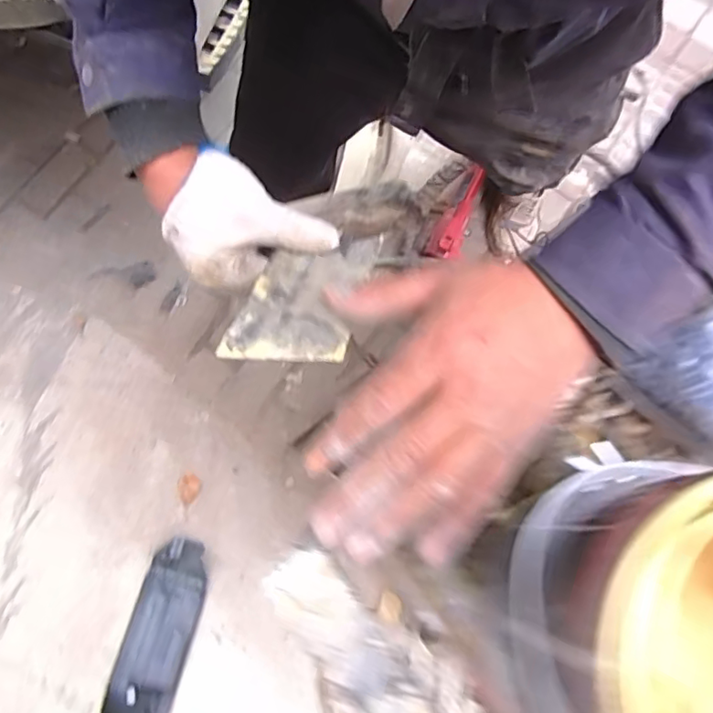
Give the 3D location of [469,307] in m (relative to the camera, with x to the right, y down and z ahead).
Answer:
(0.057, -0.027, 0.299)

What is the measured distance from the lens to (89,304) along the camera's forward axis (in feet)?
4.01

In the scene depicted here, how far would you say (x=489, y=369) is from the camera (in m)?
0.29

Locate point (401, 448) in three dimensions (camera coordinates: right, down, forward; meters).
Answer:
(0.021, 0.044, 0.295)

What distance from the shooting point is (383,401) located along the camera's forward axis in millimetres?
296

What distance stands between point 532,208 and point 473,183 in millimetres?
149

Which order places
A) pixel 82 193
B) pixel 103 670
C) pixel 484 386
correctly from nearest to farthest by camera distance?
pixel 484 386 → pixel 103 670 → pixel 82 193

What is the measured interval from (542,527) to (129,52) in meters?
0.39

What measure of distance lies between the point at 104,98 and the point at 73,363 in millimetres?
947

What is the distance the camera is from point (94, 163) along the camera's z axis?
4.204ft

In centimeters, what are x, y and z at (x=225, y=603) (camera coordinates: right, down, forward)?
(-25.3, 46.0, 111.2)

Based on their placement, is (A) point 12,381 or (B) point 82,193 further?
(B) point 82,193

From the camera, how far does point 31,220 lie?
1243mm

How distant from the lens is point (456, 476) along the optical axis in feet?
0.95

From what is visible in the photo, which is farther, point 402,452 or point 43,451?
point 43,451

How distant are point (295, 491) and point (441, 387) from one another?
3.145 ft

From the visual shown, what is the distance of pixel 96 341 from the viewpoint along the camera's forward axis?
3.952 ft

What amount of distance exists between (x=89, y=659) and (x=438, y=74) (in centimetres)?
109.8

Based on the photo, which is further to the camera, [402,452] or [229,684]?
[229,684]

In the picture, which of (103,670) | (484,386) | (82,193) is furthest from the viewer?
(82,193)

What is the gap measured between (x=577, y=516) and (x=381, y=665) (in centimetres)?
15.5

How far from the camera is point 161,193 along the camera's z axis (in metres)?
0.38

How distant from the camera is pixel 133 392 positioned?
1.19 metres
